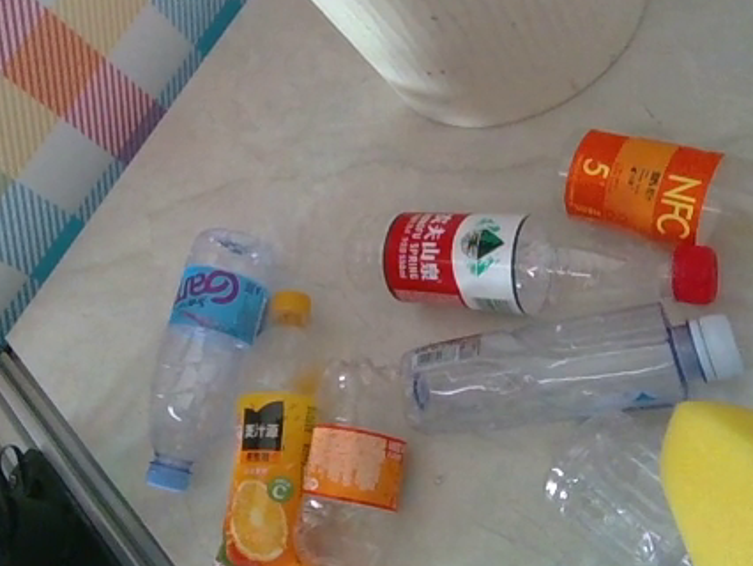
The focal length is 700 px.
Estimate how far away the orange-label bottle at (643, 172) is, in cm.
40.4
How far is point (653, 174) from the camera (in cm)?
39.1
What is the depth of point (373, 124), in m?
0.621
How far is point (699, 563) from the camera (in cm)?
8.7
